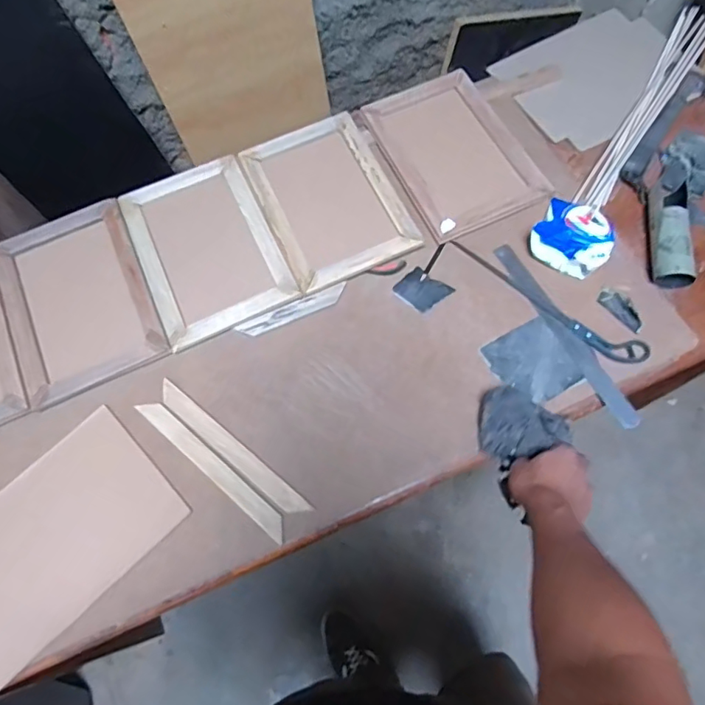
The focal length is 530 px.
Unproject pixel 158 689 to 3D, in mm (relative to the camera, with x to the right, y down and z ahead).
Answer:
(-476, 827, 1302)

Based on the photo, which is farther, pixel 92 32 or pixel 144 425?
pixel 92 32

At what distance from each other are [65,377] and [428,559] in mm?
998

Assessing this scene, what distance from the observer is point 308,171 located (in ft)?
2.885

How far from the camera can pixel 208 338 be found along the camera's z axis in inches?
30.86

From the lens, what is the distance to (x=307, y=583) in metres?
1.352

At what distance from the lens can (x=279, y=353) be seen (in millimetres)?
782

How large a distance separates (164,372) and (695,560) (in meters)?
1.313

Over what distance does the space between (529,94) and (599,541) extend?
1115 mm

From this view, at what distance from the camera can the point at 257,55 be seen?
3.316 feet

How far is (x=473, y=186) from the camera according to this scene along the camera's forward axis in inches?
33.73

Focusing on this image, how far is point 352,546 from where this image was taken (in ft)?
4.428

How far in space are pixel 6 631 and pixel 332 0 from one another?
1185 mm

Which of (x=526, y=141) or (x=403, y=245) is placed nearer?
(x=403, y=245)

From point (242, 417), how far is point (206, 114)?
0.673 m

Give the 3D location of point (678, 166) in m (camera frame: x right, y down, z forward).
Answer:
(0.542, -0.309, 0.867)

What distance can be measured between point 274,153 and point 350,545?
957 mm

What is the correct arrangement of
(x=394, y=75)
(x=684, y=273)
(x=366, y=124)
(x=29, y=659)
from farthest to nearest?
1. (x=394, y=75)
2. (x=366, y=124)
3. (x=684, y=273)
4. (x=29, y=659)

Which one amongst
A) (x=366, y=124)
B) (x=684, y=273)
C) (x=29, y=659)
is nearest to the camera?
(x=29, y=659)

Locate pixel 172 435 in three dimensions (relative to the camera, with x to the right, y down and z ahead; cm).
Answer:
(-25.3, 11.7, 74.5)

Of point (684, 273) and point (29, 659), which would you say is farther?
point (684, 273)

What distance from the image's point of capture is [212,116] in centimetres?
108.0

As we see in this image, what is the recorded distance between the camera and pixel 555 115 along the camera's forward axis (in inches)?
36.56
